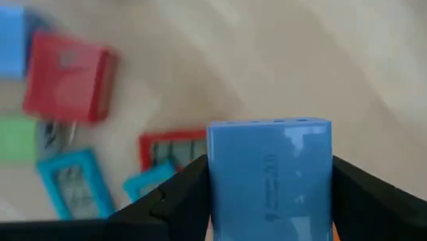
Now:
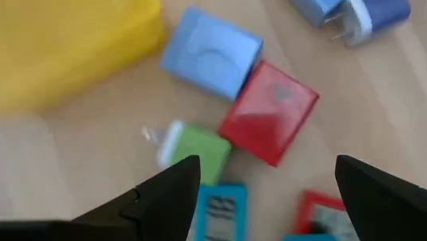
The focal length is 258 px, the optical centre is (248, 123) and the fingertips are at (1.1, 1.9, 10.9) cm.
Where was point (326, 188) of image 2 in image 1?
[161, 125]
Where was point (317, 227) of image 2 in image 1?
[155, 160]
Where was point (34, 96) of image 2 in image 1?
out of view
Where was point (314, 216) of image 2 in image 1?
[152, 152]
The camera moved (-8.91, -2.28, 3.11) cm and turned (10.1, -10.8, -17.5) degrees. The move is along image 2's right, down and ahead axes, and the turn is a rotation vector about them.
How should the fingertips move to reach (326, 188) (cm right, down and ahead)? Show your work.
In image 1: (161, 125)
Lens distortion: small
Corrected for the turn = (161, 125) rotated by (-10.1, 10.8, 17.5) degrees = (208, 151)
Shift in x = 208 - 326 = -118 px
Pixels from centre = 208 - 248 = -40 px
Depth = (focal length × move right - pixels from centre × move ahead) / shift = (258 × (-8.91) - (-40) × 3.11) / (-118) = (-2298.78 - (-124.4)) / (-118) = -2174.38 / (-118) = 18.4 cm
Right of the camera = (x - centre x) × depth / focal length = (326 - 248) × 18.4 / 258 = 5.6 cm
Down from the camera = (y - centre y) × depth / focal length = (188 - 123) × 18.4 / 258 = 4.6 cm
From the fingertips = (right, down, depth) - fingertips = (5.6, 4.6, 18.4) - (1.1, 1.9, 10.9) = (4.5, 2.7, 7.5) cm
Would closing now pinch that exact spot? no
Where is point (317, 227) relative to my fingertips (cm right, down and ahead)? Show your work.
In image 1: (155, 160)
Lens distortion: small
Corrected for the turn = (155, 160) rotated by (-10.1, 10.8, 17.5) degrees = (191, 182)
Shift in x = 191 - 317 = -126 px
Pixels from centre = 191 - 248 = -57 px
Depth = (focal length × move right - pixels from centre × move ahead) / shift = (258 × (-8.91) - (-57) × 3.11) / (-126) = (-2298.78 - (-177.27)) / (-126) = -2121.51 / (-126) = 16.8 cm
Right of the camera = (x - centre x) × depth / focal length = (317 - 248) × 16.8 / 258 = 4.5 cm
Down from the camera = (y - centre y) × depth / focal length = (227 - 123) × 16.8 / 258 = 6.8 cm
From the fingertips = (right, down, depth) - fingertips = (4.5, 6.8, 16.8) - (1.1, 1.9, 10.9) = (3.4, 4.9, 5.9) cm
Would closing now pinch that exact spot? no
